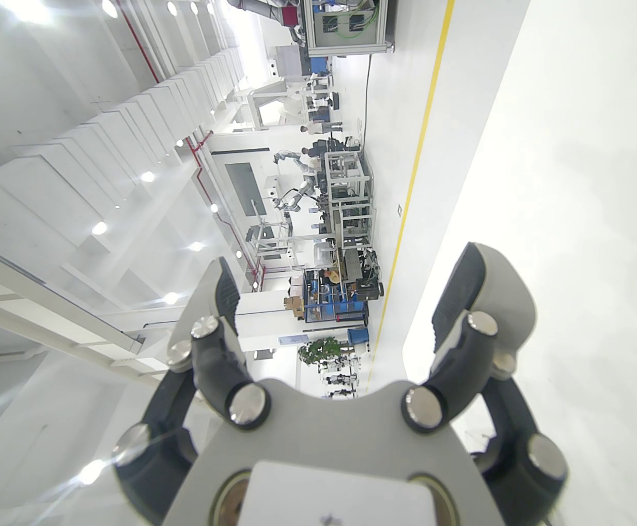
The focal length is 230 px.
Is distance camera to the spot at column 126, row 370 smaller than 290 cm? Return a boolean.
False
Which of the spot at column 602, row 107 or the spot at column 83, row 93 is the shorter distance from the camera?
I'd say the spot at column 602, row 107.
Which is the far one, the spot at column 214, row 236 or the spot at column 354, row 207?
Looks like the spot at column 214, row 236.
what is distance between the spot at column 354, row 207 and the spot at column 447, row 273
In cm, please.
Straight line: 396 cm.
Is it more than 70 cm from the camera to the spot at column 447, row 273? Return a boolean.
False
The spot at column 590, row 489 is how far from the camera? In cm, please.
21 cm or so.
